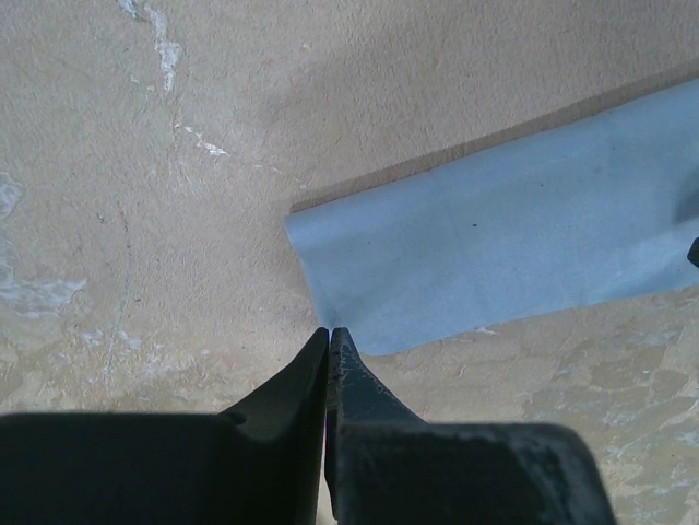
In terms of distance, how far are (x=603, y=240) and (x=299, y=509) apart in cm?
13.0

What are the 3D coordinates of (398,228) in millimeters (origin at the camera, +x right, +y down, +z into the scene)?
(14, -12, 138)

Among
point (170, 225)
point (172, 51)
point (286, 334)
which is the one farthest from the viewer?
point (286, 334)

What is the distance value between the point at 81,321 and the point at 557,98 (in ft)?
0.583

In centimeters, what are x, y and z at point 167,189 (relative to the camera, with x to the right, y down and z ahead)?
(-5.9, -2.4, 13.3)

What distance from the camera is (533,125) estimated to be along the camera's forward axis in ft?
0.413

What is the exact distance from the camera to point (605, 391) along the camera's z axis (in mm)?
177

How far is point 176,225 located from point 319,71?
6.7 centimetres

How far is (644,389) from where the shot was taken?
178 mm

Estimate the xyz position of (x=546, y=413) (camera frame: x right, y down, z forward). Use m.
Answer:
(0.083, 0.064, 0.183)

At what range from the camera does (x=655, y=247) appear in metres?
0.144

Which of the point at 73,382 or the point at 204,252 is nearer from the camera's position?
the point at 204,252

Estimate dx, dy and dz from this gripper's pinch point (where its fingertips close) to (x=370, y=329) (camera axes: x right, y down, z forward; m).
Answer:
(0.014, -0.001, 0.010)

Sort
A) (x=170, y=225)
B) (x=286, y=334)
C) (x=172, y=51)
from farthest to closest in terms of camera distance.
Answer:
(x=286, y=334) > (x=170, y=225) > (x=172, y=51)

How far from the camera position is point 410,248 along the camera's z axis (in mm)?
142

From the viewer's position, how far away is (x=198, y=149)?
12.7 cm

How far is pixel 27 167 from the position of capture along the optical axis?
0.129 metres

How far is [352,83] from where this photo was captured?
0.120 m

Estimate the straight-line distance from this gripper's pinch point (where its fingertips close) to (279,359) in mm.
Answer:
30

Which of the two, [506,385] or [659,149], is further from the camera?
[506,385]

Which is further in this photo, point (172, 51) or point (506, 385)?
point (506, 385)

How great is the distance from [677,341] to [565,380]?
4.5cm

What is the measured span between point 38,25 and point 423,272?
0.428 feet

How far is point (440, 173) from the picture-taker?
130 millimetres

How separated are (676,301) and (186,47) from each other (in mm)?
186

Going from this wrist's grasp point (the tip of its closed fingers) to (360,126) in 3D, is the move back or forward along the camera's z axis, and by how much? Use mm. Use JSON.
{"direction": "back", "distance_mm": 23}

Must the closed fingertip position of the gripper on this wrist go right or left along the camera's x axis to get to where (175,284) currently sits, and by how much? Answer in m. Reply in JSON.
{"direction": "left", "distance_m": 0.055}
